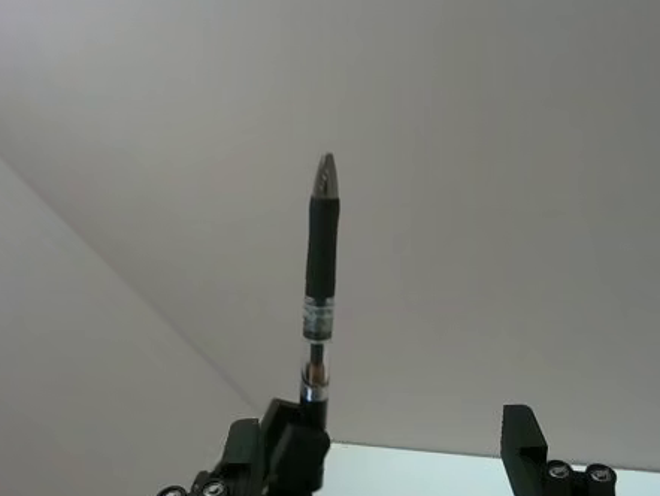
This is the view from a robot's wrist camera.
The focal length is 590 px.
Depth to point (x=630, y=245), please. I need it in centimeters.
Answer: 33.3 cm.
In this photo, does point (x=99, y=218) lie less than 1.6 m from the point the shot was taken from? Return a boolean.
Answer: True
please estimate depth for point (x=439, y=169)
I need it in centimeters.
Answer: 38.0 cm.
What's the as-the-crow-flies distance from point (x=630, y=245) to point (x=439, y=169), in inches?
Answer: 4.9 in.
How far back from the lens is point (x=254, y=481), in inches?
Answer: 6.2 in.
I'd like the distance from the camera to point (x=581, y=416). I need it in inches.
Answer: 19.0 in.
